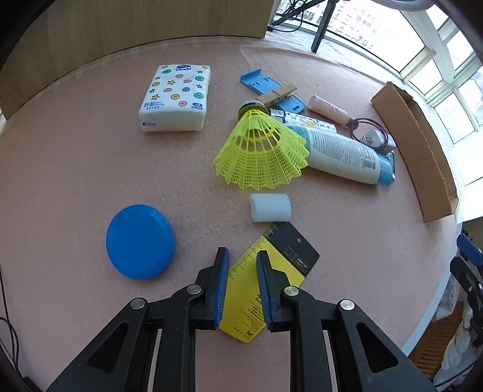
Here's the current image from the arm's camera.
Query: Does nudging the blue lid toward the left edge of the picture mean closing in on the lotion bottle seen at 344,154 sideways?
Result: no
Query: Imagine wiping the image blank with a sideways stroke beginning at the left border. Does the blue lid vanish ahead of the centre point?
Result: yes
Query: Which object has less sideways clearance from the picture's right border, the yellow shuttlecock or the lotion bottle seen at 344,154?
Result: the lotion bottle
